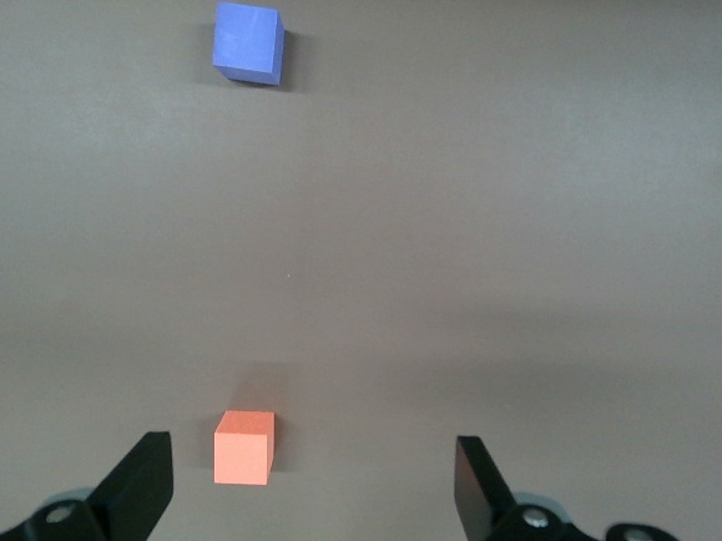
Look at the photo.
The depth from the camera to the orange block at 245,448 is 55 centimetres.
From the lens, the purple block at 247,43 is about 47 centimetres away.
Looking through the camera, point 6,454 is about 59 centimetres away.
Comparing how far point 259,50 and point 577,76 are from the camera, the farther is point 577,76.
